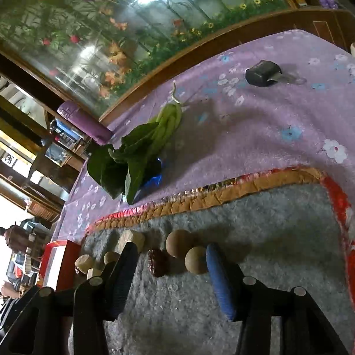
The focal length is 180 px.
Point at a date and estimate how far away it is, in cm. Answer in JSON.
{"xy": [158, 262], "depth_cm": 16.0}
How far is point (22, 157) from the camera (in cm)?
176.4
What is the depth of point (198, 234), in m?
0.158
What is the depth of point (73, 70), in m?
0.996
